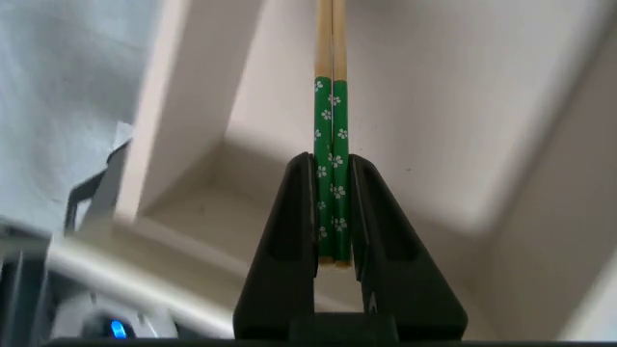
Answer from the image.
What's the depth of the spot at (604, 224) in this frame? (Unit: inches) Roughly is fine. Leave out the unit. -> 9
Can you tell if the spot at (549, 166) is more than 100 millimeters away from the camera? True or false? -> True.
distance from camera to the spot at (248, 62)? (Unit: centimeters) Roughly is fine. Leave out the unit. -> 34
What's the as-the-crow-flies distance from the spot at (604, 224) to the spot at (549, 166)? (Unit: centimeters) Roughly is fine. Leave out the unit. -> 9
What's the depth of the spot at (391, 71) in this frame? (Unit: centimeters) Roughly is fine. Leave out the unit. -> 32
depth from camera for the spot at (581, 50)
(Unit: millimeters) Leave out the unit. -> 293
